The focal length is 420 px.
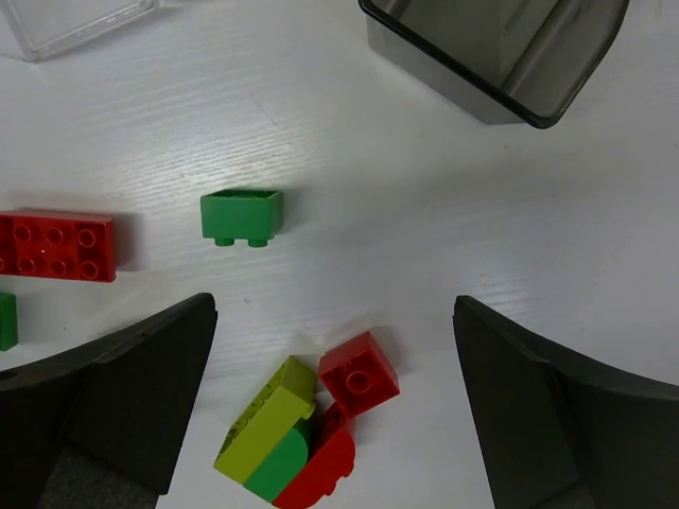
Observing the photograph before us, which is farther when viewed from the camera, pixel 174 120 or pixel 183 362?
pixel 174 120

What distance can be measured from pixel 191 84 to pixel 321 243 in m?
0.102

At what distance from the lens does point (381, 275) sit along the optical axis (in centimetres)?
22.4

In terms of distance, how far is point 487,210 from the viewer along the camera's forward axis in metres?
0.214

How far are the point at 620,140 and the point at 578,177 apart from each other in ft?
0.084

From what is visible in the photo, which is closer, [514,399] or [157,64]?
[514,399]

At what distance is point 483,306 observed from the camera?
5.07 inches

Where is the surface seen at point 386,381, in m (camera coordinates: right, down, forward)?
(0.020, 0.068, 0.219)

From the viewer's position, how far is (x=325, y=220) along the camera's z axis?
0.714ft

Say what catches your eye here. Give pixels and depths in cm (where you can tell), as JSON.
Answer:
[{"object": "green brick", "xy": [4, 321], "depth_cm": 22.9}, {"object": "dark grey bin", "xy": [467, 80]}]

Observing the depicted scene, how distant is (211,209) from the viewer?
186mm

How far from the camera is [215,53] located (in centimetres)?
20.0

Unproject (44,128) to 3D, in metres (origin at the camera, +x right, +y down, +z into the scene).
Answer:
(-0.156, -0.063, 0.211)

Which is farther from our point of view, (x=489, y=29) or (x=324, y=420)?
(x=324, y=420)

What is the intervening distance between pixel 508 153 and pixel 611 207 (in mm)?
61

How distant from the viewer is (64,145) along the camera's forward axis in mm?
212

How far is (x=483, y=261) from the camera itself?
8.67 inches

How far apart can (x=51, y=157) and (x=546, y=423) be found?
0.249m
